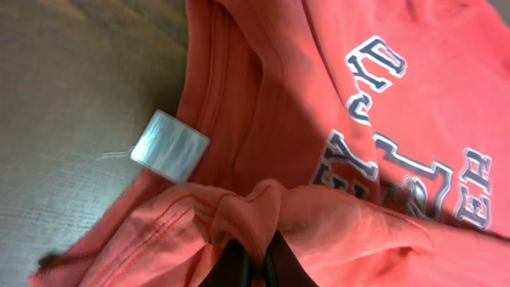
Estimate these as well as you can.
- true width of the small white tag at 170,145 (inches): 1.5
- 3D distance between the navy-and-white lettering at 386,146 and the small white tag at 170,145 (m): 0.181
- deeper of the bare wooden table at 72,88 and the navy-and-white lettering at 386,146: navy-and-white lettering
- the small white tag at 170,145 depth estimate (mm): 158
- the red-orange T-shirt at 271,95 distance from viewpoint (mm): 177
